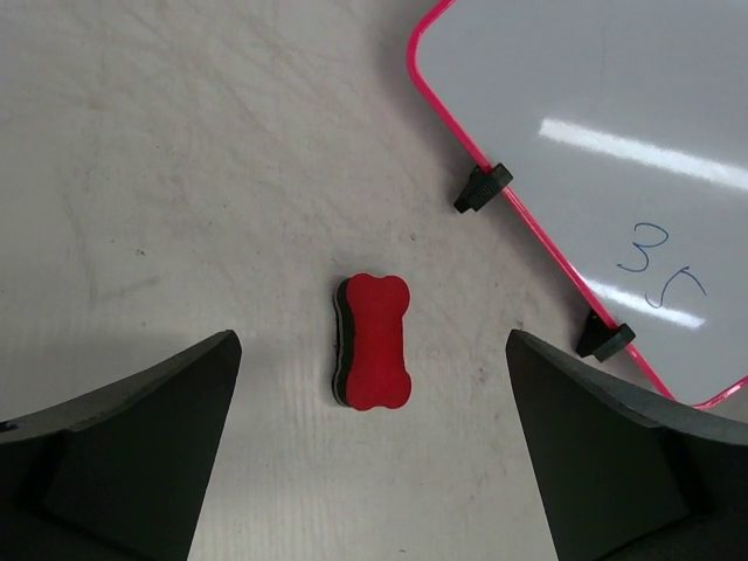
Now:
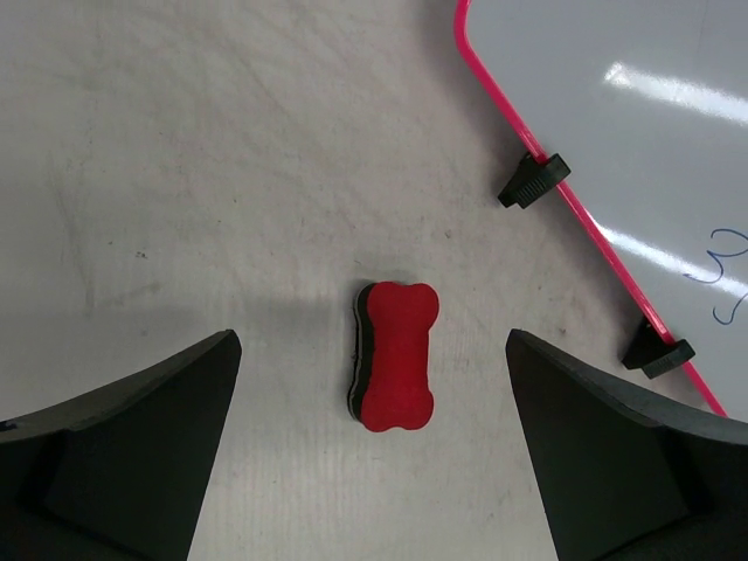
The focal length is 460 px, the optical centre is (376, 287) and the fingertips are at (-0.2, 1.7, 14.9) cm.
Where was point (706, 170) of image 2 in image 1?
[623, 175]
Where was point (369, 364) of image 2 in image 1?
[351, 347]
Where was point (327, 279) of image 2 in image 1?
[309, 276]
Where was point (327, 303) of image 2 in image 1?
[309, 297]
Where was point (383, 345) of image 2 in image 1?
[363, 330]
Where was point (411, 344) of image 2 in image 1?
[387, 329]
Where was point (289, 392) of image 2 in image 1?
[278, 379]
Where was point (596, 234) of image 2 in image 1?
[540, 232]
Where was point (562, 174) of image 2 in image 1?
[506, 180]
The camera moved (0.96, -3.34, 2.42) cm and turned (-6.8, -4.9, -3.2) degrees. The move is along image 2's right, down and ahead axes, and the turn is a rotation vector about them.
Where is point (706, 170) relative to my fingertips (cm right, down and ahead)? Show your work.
In image 1: (623, 175)
Lens distortion: small
Corrected for the turn = (623, 175) rotated by (6.8, 4.9, 3.2) degrees = (695, 124)
Shift in y = 124 − 170 = -46 px
Pixels from centre = 124 − 287 = -163 px
Depth = (focal length × move down − pixels from centre × move ahead) ÷ shift = (460 × (-3.34) − (-163) × 2.42) ÷ (-46) = (-1536.4 − (-394.46)) ÷ (-46) = -1141.94 ÷ (-46) = 24.8 cm
Right of the camera ≈ 18.1 cm
Down from the camera ≈ -6.4 cm
Offset = (right, down, depth) − fingertips = (18.1, -6.4, 24.8) − (-0.2, 1.7, 14.9) = (18.3, -8.1, 9.9) cm
If I closed now, would that point be between the fingertips? no
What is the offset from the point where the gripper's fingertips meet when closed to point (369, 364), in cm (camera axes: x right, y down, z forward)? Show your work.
In image 1: (351, 347)
Lens distortion: small
Corrected for the turn = (351, 347) rotated by (6.8, 4.9, 3.2) degrees = (389, 292)
Shift in y = 292 − 364 = -72 px
Pixels from centre = 292 − 287 = 5 px
Depth = (focal length × move down − pixels from centre × move ahead) ÷ shift = (460 × (-3.34) − 5 × 2.42) ÷ (-72) = (-1536.4 − 12.1) ÷ (-72) = -1548.5 ÷ (-72) = 21.5 cm
Right of the camera = (x − centre x) × depth ÷ focal length = (369 − 376) × 21.5 ÷ 460 = -0.3 cm
Down from the camera = (y − centre y) × depth ÷ focal length = (364 − 287) × 21.5 ÷ 460 = 3.6 cm
Offset = (right, down, depth) − fingertips = (-0.3, 3.6, 21.5) − (-0.2, 1.7, 14.9) = (-0.1, 1.9, 6.6) cm
If I closed now, would that point be between the fingertips? no
